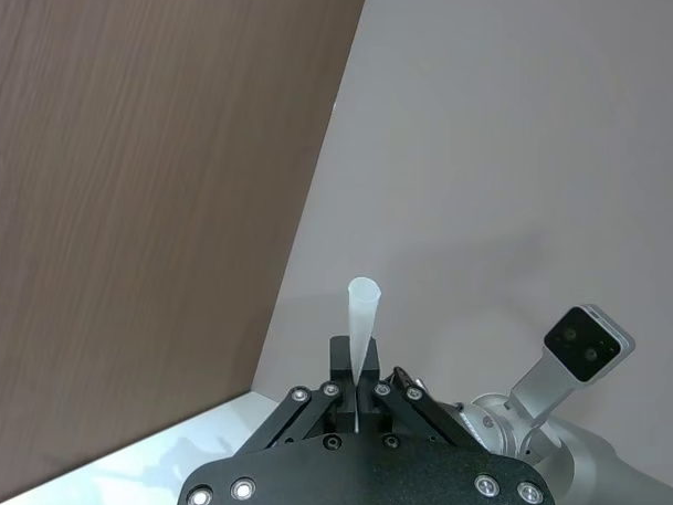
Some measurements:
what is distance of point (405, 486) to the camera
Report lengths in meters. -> roughly 0.119 m
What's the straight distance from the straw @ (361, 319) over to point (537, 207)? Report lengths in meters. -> roughly 0.595 m
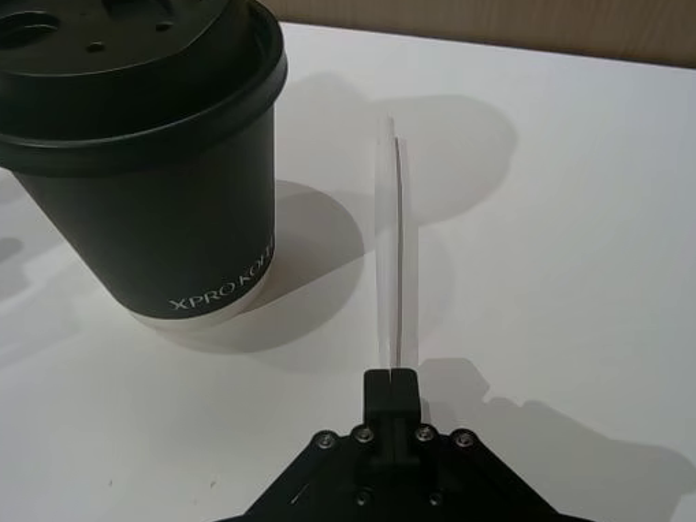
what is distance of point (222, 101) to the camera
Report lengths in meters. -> roughly 0.133 m
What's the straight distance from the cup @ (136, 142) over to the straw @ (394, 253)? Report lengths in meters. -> roughly 0.128 m
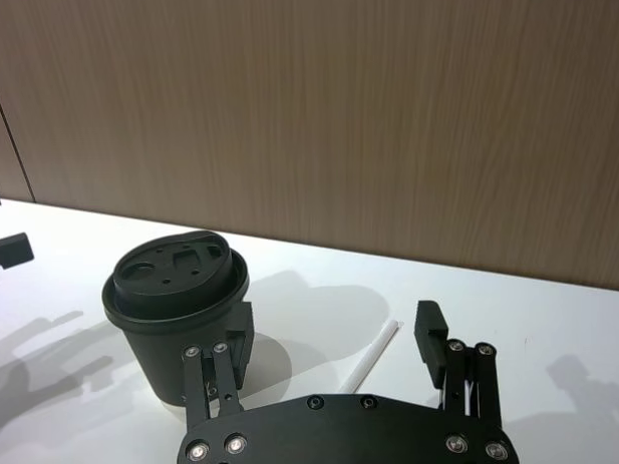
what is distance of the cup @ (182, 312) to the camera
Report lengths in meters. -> roughly 0.221 m
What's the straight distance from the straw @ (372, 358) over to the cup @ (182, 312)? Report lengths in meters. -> roughly 0.165 m
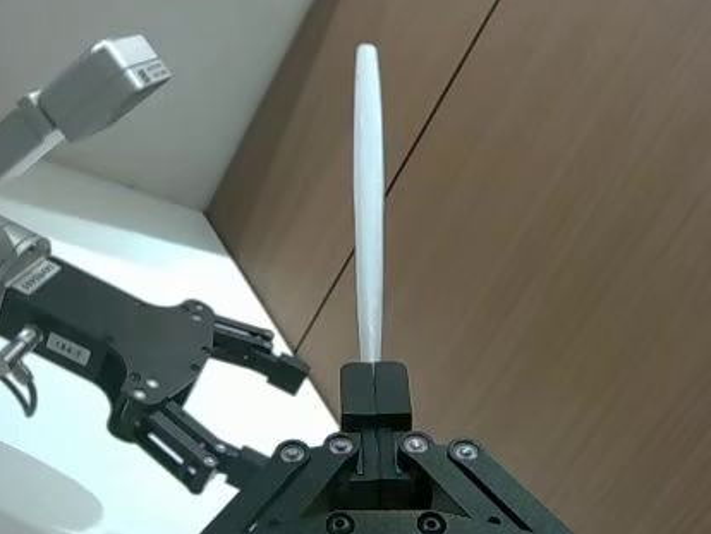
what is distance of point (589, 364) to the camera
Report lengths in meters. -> roughly 0.481 m
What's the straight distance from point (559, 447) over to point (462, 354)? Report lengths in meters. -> roughly 0.115 m
